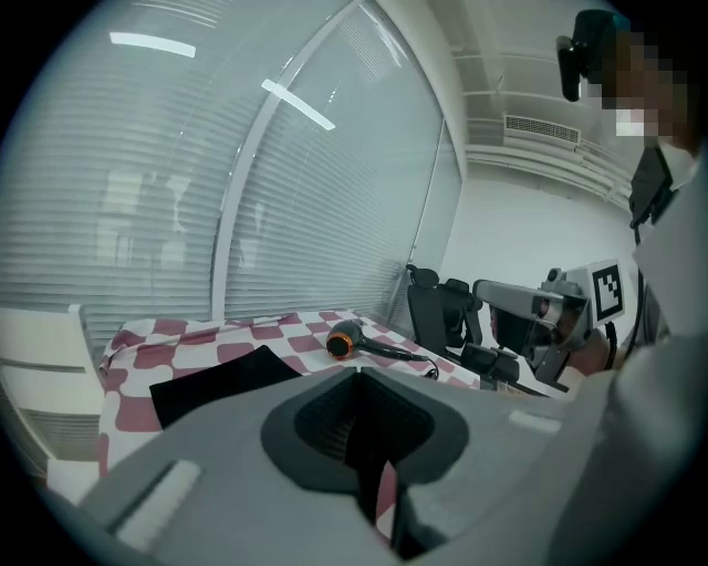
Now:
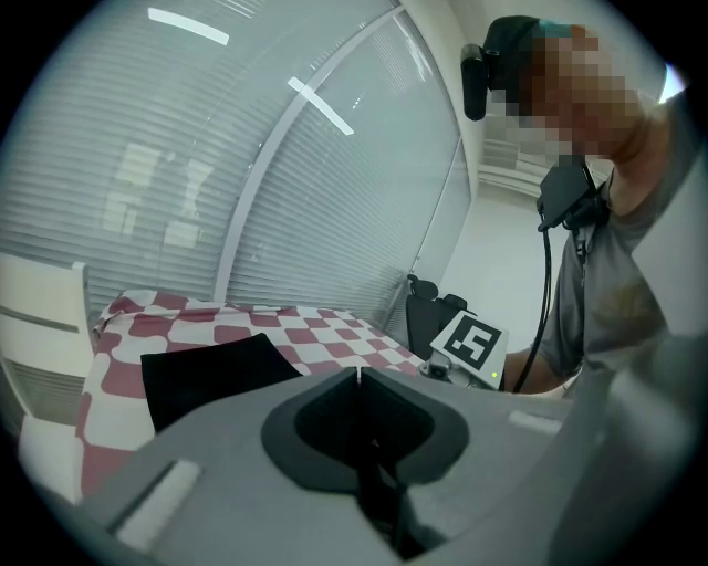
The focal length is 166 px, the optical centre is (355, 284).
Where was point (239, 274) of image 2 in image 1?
[234, 289]
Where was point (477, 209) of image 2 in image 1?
[469, 190]
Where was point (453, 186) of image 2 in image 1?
[441, 169]
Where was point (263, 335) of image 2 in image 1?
[265, 347]
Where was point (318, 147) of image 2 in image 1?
[297, 148]
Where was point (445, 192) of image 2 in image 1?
[434, 177]
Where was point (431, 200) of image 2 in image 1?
[422, 186]
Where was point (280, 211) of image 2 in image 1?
[267, 219]
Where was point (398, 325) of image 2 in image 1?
[403, 315]
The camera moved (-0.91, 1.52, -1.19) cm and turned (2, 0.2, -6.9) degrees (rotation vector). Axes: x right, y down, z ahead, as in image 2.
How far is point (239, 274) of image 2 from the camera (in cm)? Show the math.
Same point in image 1: (234, 289)
Lens distortion: too large to triangulate
Depth by eye ≈ 42.3 cm
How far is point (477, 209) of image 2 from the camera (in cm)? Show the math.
Same point in image 1: (469, 190)
Lens distortion: too large to triangulate
Depth by eye ≈ 184.9 cm
